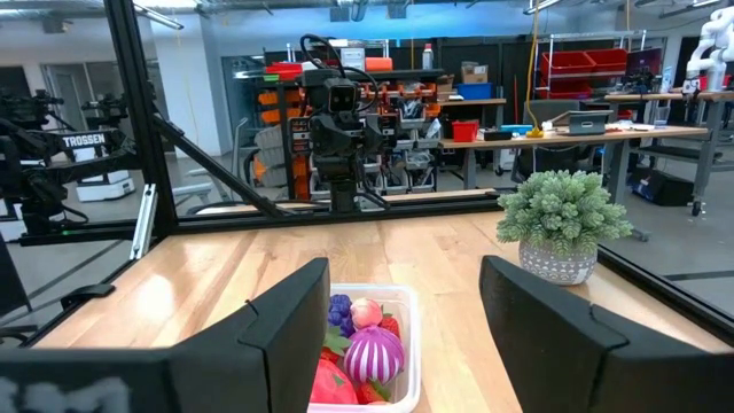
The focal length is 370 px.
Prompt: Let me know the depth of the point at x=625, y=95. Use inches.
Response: 138.6 in

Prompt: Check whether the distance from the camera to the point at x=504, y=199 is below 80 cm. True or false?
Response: true

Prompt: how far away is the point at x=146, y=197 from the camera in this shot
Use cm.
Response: 68.7 cm

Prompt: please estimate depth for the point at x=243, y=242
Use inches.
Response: 26.9 in

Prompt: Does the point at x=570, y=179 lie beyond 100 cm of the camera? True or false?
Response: false

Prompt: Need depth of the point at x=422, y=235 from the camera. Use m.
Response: 0.672 m

